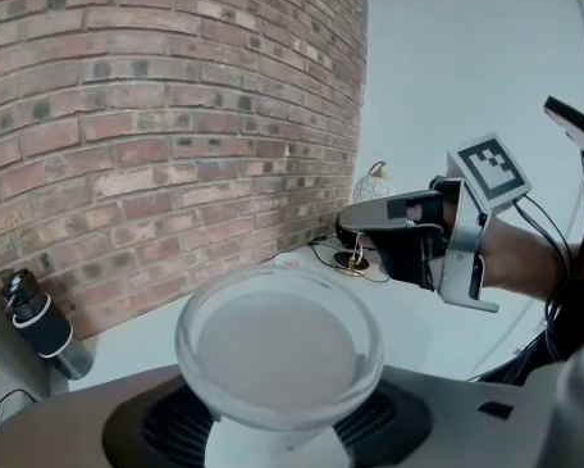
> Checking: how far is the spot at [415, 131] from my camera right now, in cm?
80.9 centimeters
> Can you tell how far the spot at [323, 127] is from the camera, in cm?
73.7 centimeters
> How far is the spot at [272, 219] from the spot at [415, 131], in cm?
79.4 centimeters
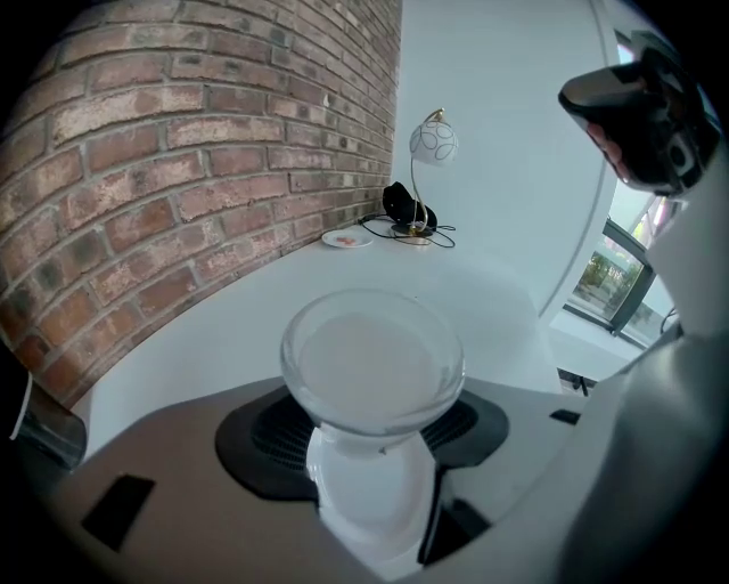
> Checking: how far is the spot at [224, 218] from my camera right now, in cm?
25.0 centimeters
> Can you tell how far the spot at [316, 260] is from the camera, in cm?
40.1 centimeters
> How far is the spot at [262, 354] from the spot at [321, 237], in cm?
40.5 centimeters
